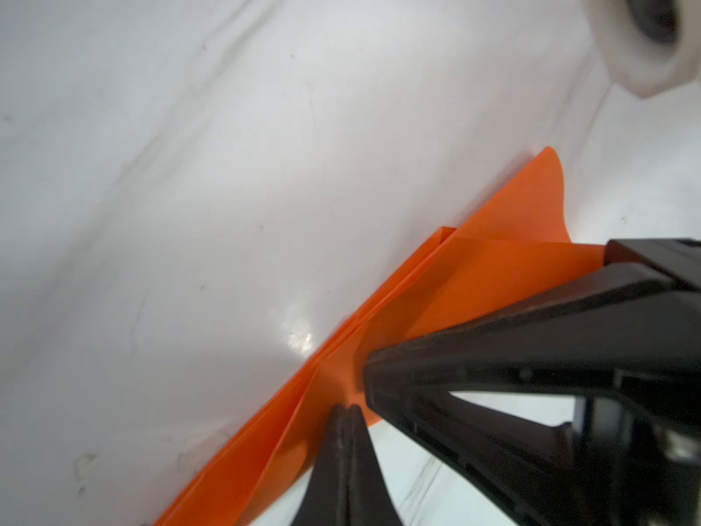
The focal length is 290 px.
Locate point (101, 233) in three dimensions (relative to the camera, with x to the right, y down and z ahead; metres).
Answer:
(-0.054, -0.006, 0.062)

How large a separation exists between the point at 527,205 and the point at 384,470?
0.375 ft

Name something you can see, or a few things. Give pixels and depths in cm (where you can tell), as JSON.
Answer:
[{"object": "table", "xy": [156, 182], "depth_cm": 6.5}, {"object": "paper", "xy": [475, 282]}]

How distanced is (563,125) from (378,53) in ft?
0.322

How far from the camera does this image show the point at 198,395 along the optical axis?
3.04 inches

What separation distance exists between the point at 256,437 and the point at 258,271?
45 millimetres

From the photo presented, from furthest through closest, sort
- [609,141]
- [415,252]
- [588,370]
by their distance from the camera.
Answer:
1. [609,141]
2. [415,252]
3. [588,370]

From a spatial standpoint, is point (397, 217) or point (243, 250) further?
point (397, 217)

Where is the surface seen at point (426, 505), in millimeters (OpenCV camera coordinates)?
(32, 97, 128)

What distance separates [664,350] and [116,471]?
11.8cm

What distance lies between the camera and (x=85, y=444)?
2.64 inches

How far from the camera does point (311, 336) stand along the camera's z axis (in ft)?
0.295

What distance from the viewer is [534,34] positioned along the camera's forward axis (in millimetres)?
113

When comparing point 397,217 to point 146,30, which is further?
point 397,217

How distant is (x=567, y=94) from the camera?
129 mm

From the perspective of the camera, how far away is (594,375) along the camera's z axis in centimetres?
5.8

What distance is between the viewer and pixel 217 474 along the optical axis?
0.081 meters

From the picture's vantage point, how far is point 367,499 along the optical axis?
0.062m
